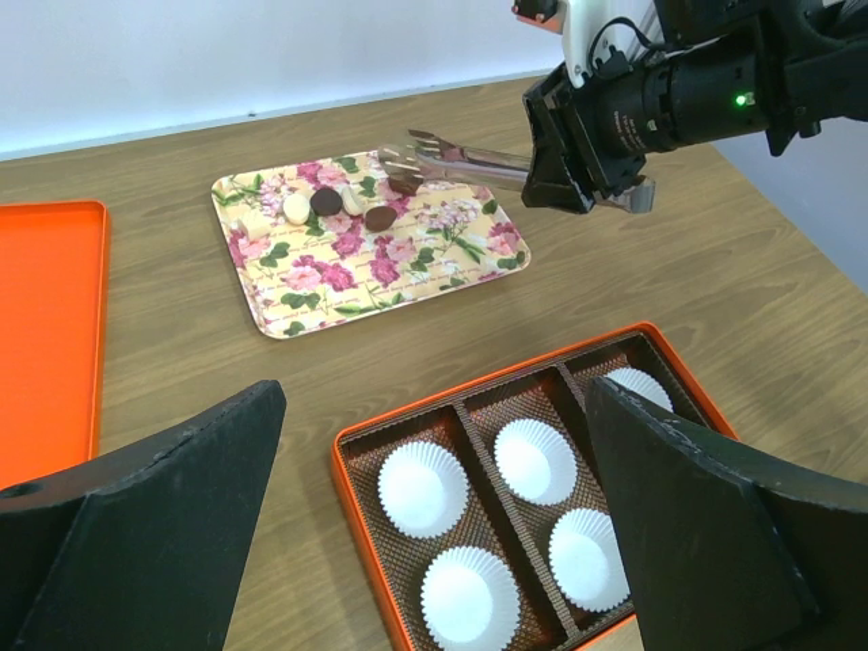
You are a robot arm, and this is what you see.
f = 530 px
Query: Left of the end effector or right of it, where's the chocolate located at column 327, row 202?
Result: Pretty sure it's left.
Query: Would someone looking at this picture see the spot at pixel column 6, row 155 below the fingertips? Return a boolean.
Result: False.
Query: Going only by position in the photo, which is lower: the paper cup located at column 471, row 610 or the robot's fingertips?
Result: In the photo, the paper cup located at column 471, row 610 appears lower than the robot's fingertips.
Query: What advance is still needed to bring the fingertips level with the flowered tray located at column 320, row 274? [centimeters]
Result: Around 29.4 centimeters to go.
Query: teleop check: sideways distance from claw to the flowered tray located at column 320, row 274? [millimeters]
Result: Best guess: 113 millimeters to the left.
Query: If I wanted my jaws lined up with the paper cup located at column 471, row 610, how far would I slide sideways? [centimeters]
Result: 2.5 centimeters to the right or so.
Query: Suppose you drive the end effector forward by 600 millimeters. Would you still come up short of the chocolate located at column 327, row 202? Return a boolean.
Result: false
